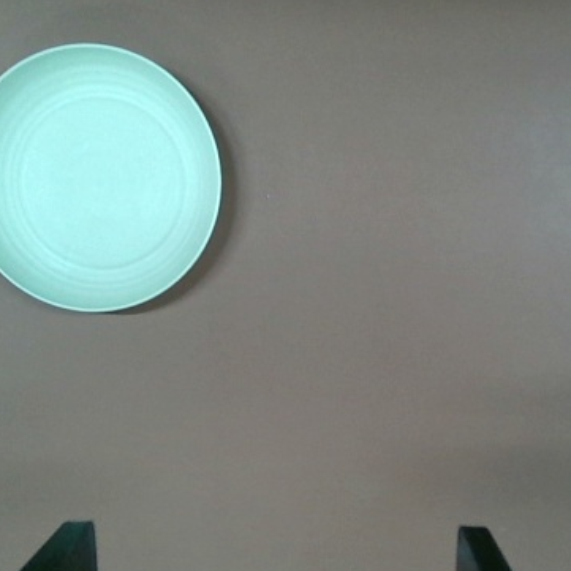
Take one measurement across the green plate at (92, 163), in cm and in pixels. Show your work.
Actual size ≈ 22.9 cm
Edges: (90, 45), (90, 310)
Size in the image = 310 − 45 = 265 px
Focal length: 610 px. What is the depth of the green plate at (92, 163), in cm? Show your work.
Distance from the camera = focal length × actual size / size in the image = 610 × 22.9 / 265 = 52.7 cm
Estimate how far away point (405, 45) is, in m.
0.536
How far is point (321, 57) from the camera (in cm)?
53.8
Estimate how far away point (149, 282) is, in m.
0.548
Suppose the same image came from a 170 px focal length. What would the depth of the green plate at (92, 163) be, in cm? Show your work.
Distance from the camera = focal length × actual size / size in the image = 170 × 22.9 / 265 = 14.7 cm
